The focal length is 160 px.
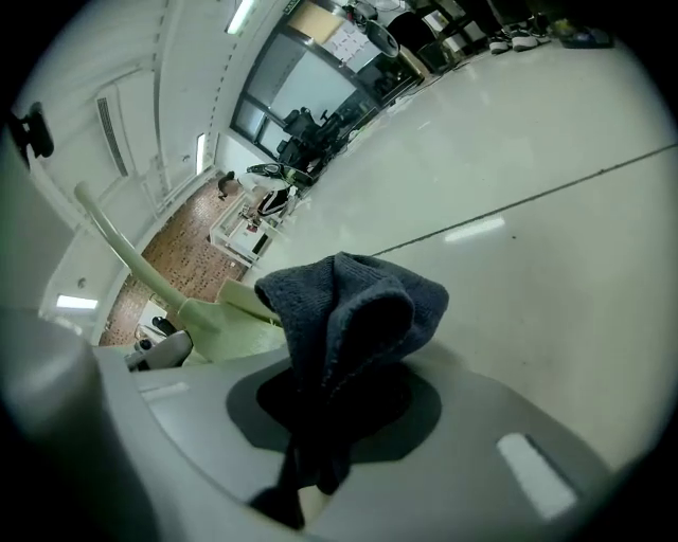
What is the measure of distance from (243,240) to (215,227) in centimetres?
192.3

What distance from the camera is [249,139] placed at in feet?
9.838

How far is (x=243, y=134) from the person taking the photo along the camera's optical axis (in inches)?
114.37

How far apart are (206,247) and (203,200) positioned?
1309 mm

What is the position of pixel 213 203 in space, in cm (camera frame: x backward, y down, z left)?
(-345.9, -166.4, 335.2)

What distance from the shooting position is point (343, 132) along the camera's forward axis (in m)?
2.608

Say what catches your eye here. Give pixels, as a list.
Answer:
- bunched dark cloth [352, 305]

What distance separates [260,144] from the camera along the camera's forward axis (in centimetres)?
307.5

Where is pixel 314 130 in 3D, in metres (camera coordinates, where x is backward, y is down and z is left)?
(-1.981, -2.048, 0.386)

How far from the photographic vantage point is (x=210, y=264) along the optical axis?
126.95 inches

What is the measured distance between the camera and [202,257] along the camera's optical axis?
3135mm

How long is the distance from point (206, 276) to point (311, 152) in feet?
11.834

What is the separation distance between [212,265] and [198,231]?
37.06 inches

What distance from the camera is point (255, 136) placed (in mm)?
2889

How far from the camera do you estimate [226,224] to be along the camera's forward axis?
6.162 ft
